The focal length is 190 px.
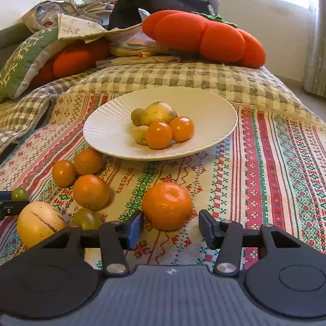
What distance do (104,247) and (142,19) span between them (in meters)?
0.75

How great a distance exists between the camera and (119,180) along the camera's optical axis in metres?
0.22

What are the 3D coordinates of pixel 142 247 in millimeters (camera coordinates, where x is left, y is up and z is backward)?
(18, -74, -152)

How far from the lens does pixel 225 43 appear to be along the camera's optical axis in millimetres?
358

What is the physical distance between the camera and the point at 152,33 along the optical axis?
0.43m

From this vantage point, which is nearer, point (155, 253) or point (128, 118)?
point (155, 253)

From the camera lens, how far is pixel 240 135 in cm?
27.1

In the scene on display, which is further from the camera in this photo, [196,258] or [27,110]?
[27,110]

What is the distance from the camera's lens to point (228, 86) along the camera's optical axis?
31.9 cm

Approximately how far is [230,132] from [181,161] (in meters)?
0.07

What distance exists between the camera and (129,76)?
0.37m

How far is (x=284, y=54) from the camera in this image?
60.31 inches

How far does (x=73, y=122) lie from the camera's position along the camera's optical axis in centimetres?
36.8

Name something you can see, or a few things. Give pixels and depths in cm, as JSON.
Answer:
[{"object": "striped cloth", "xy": [272, 175], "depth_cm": 20.7}, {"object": "white plate", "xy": [102, 130], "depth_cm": 25.4}]

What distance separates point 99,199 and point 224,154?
0.541ft

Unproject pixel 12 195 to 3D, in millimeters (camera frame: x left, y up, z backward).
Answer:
(200, -40, -185)

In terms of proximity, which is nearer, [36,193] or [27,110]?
[36,193]

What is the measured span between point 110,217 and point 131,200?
0.03 metres
